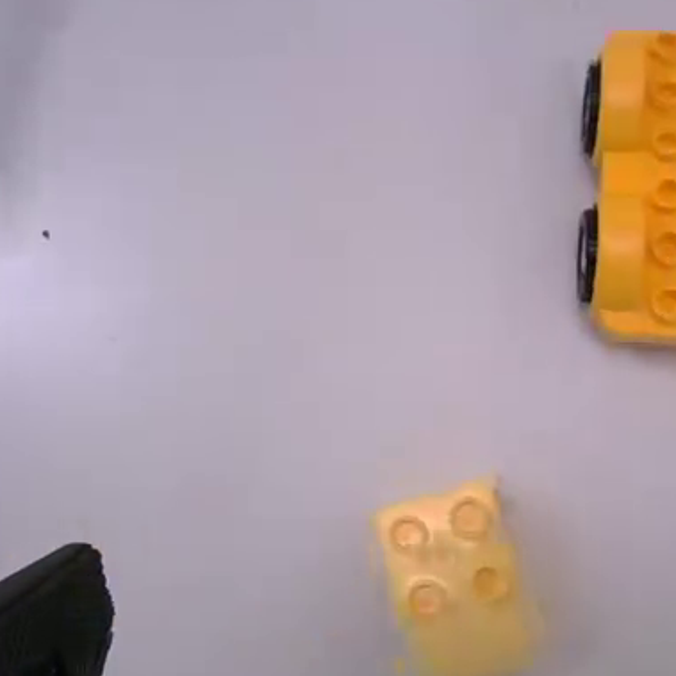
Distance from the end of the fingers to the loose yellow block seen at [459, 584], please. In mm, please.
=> 79 mm
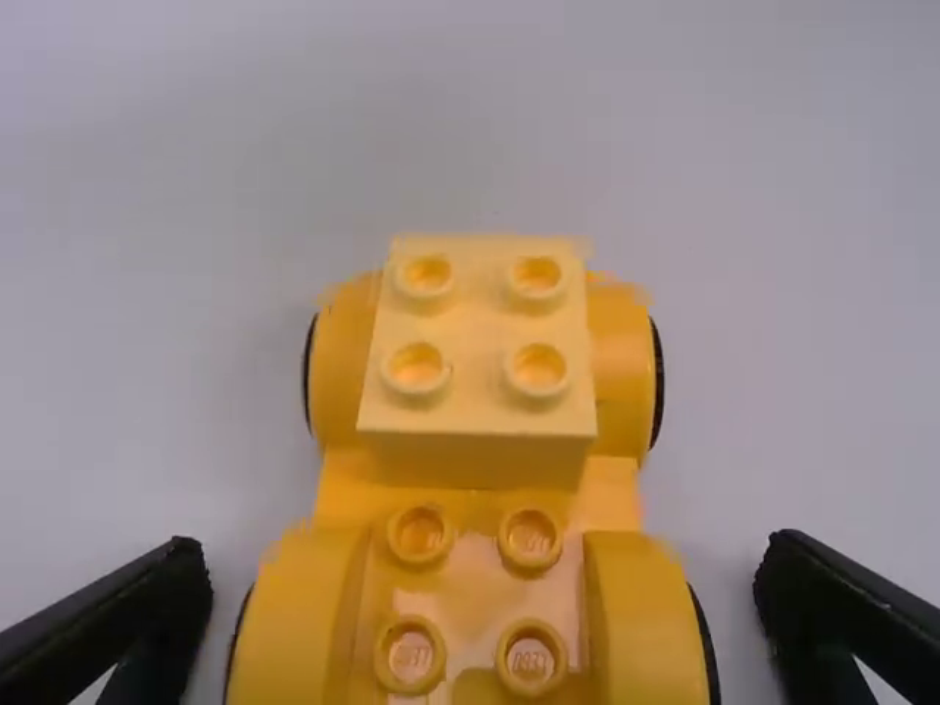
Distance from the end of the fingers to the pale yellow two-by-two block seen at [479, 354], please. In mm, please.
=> 37 mm
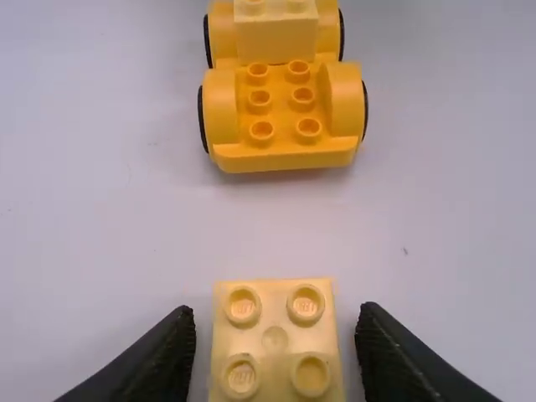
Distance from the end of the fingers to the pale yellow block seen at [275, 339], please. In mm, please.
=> 14 mm
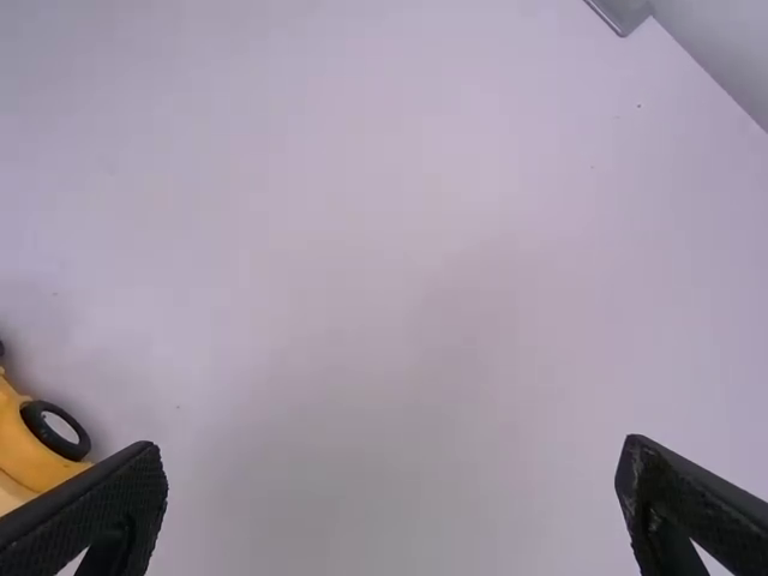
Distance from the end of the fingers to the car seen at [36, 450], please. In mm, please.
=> 128 mm
